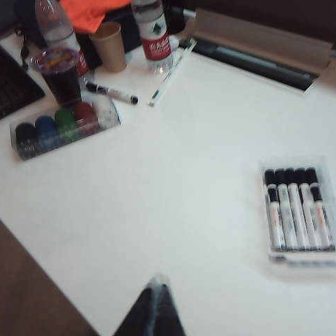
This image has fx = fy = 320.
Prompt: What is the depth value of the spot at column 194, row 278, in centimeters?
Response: 43.4

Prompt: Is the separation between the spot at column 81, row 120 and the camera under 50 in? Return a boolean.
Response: true

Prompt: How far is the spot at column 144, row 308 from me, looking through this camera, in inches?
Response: 3.3

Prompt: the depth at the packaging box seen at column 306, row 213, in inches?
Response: 17.6

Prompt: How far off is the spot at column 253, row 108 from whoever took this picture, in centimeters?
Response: 63.1

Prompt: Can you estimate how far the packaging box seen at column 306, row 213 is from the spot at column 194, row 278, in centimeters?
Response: 18.4

